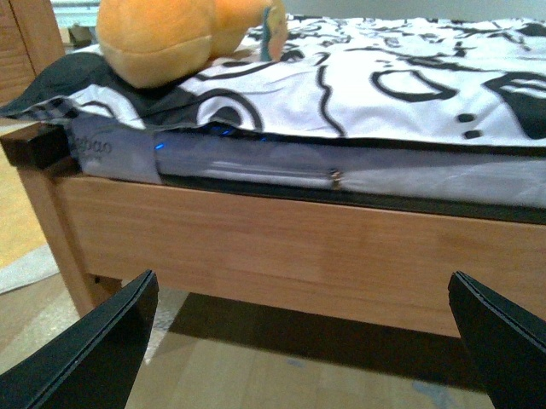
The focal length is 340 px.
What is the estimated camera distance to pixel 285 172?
13.75 inches

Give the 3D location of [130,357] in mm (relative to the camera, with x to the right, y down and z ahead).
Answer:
(-34, 36, 82)

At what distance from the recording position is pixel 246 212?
38.6 centimetres

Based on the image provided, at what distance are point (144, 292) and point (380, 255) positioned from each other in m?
0.33

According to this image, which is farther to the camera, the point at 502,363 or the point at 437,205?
the point at 437,205

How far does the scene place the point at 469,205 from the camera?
0.33 m

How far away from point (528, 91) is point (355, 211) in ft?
0.60

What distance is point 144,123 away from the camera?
340mm

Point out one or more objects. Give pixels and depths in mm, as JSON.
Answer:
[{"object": "toy", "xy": [161, 33], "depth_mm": 312}]

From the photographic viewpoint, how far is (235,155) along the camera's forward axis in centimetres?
34.9

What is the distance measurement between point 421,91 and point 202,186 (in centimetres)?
24.2

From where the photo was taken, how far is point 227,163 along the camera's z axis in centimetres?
35.5

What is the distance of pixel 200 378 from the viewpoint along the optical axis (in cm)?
62.1

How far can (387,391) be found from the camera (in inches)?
23.12

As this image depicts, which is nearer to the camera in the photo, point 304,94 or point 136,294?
point 136,294

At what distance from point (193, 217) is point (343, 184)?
0.602 feet

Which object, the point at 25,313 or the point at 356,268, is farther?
the point at 25,313

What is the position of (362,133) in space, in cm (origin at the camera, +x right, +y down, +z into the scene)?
(8.0, -6.8, 30.6)
